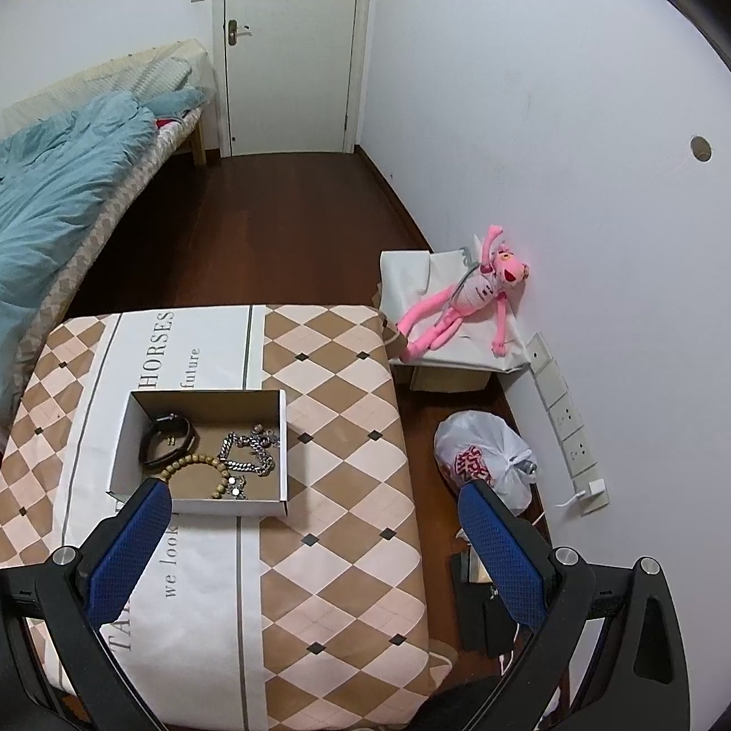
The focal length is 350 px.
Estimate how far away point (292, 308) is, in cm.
52.2
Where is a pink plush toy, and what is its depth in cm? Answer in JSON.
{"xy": [499, 273], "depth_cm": 71.6}
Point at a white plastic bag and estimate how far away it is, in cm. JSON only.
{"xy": [474, 442], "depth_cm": 73.4}
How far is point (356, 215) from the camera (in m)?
1.540
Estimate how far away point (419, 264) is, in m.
0.974
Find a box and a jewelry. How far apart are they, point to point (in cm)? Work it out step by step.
Box: pixel (215, 415), depth ≈ 39.1 cm
Jewelry: pixel (261, 437), depth ≈ 39.8 cm
Difference in the image plane ≈ 6.0 cm
Depth difference = 39.8 − 39.1 = 0.7 cm
Distance = √(difference in the image plane² + depth difference²) = √(6.0² + 0.7²) = 6.0 cm
